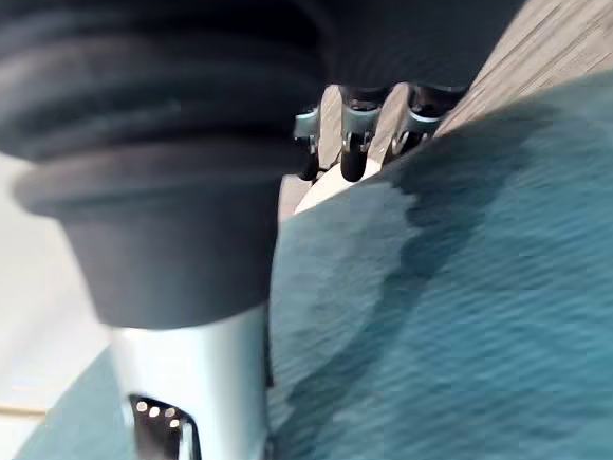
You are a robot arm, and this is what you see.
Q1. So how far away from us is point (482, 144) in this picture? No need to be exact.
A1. Depth: 0.11m.

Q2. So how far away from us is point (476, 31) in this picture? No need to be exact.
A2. Depth: 0.07m.

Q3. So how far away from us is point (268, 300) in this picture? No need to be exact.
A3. Depth: 0.06m.

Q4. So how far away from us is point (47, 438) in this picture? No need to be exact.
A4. Depth: 0.16m.

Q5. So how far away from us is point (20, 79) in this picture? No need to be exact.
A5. Depth: 0.04m.

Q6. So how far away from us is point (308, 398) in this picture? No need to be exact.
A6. Depth: 0.08m.

